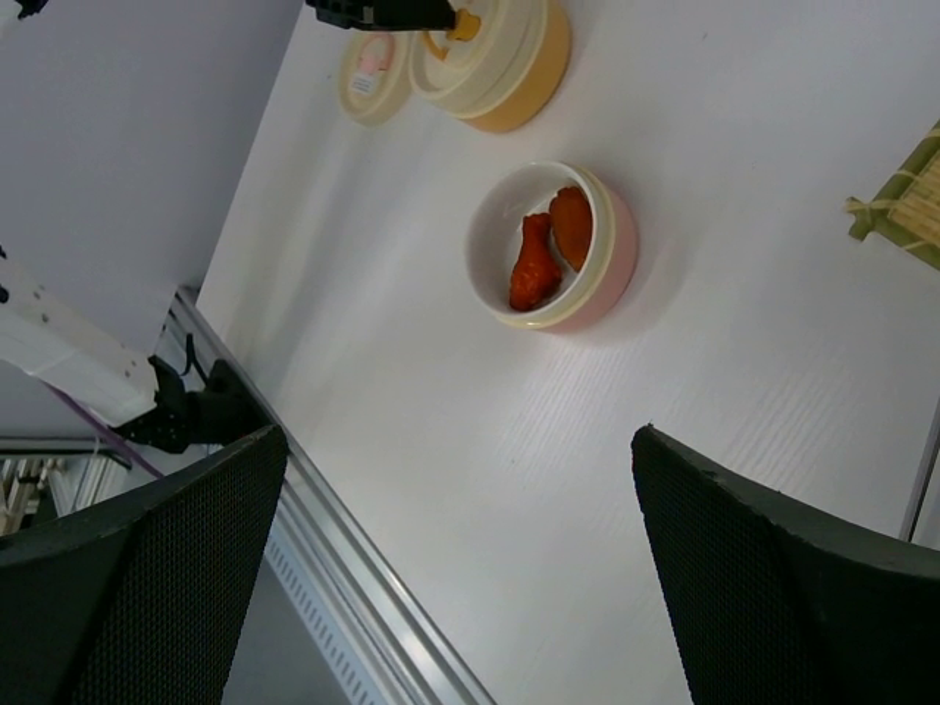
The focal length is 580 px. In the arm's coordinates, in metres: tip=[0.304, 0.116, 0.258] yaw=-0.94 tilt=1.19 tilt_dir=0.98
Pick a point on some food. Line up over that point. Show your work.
Food: at (536, 272)
Where the gripper would land: (729, 452)
Error right in the picture: about -0.105 m
Error up in the picture: about 0.122 m
Picture right, in the arm's axes = (cos(yaw), sin(yaw)) = (cos(-0.94), sin(-0.94)) = (0.590, -0.808)
Picture up, in the arm's axes = (-sin(yaw), cos(yaw)) = (0.808, 0.590)
Move = error right * picture right + error up * picture up = -0.105 * (0.590, -0.808) + 0.122 * (0.808, 0.590) = (0.037, 0.157) m
New position = tip + move = (0.304, 0.116) + (0.037, 0.157) = (0.341, 0.273) m
Length of the move = sqrt(0.037^2 + 0.157^2) = 0.161 m
Lined up before the move (within 0.02 m)? 0.161 >= 0.02, so no
